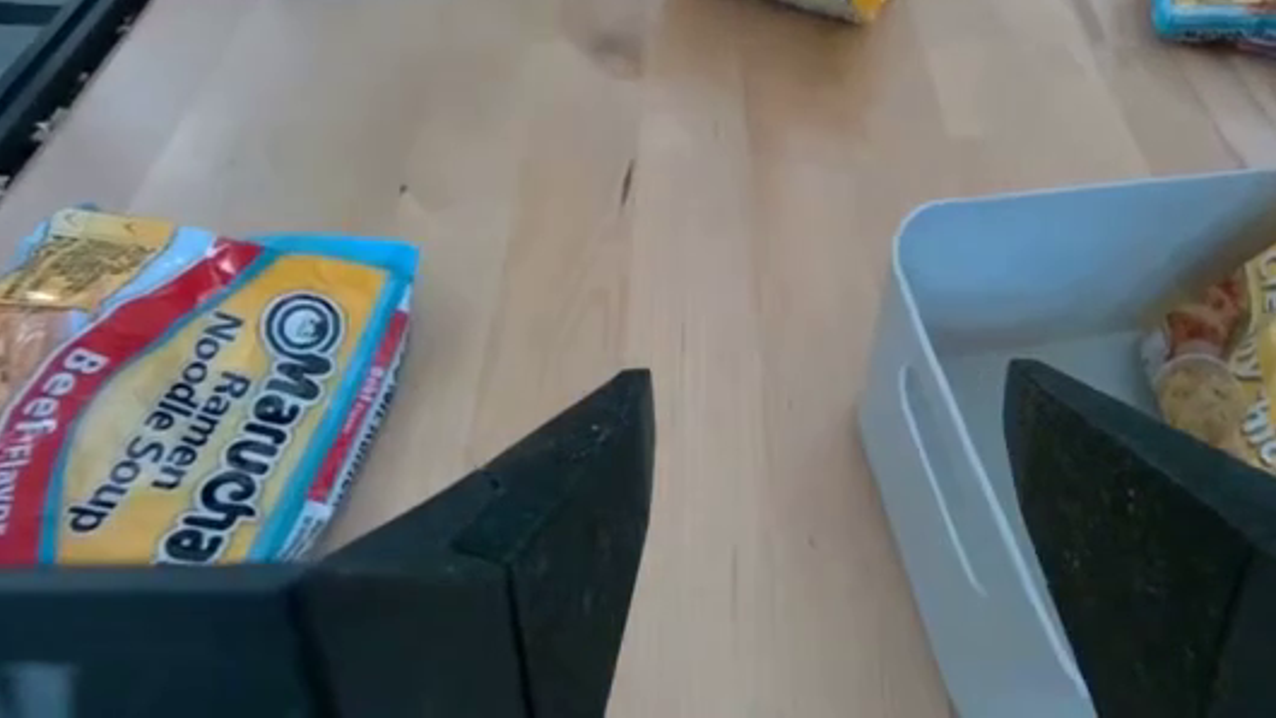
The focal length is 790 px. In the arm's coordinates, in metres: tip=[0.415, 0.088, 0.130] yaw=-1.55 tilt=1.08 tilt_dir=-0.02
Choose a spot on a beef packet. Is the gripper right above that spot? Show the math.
Beef packet: pixel (196, 430)
Where the gripper would land: (744, 687)
Offset right in the image ≈ -0.154 m
Offset up in the image ≈ 0.052 m
Image right, in the arm's axes = (cos(yaw), sin(yaw)) = (cos(-1.55), sin(-1.55)) = (0.021, -1.000)
Image up, in the arm's axes = (-sin(yaw), cos(yaw)) = (1.000, 0.021)
Move = offset right × image right + offset up × image up = -0.154 × (0.021, -1.000) + 0.052 × (1.000, 0.021) = (0.049, 0.155) m
Target = tip + move = (0.415, 0.088) + (0.049, 0.155) = (0.464, 0.243) m
Length of the move = √(0.049² + 0.155²) = 0.163 m
Lined up (within 0.02 m)? 0.163 ≥ 0.02, so no
